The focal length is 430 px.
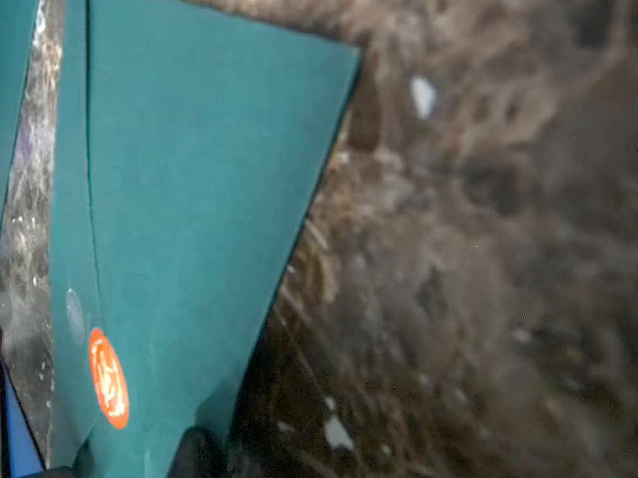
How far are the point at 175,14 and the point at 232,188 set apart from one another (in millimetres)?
39

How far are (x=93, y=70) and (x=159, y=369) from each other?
0.082 metres

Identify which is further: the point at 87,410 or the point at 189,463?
the point at 87,410

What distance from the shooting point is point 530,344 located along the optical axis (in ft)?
0.202

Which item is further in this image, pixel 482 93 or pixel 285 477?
pixel 285 477

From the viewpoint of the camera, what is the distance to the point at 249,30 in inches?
2.94

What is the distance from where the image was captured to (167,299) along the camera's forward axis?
105mm

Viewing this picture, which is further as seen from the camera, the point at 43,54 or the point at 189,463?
the point at 43,54

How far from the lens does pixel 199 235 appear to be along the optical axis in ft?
0.306

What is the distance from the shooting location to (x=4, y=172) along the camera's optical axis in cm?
18.4

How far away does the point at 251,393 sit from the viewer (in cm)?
9.7

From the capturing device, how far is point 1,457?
0.964 ft

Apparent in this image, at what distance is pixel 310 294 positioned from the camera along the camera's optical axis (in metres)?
0.081

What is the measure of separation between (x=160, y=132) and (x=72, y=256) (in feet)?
0.246

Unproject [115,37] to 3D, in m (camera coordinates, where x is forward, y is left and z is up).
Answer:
(0.101, 0.053, 0.050)

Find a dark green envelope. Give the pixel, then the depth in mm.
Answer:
[192, 169], 91 mm

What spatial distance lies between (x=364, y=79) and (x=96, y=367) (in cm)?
13.3

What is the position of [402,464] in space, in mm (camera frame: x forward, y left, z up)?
(77, -12, -33)
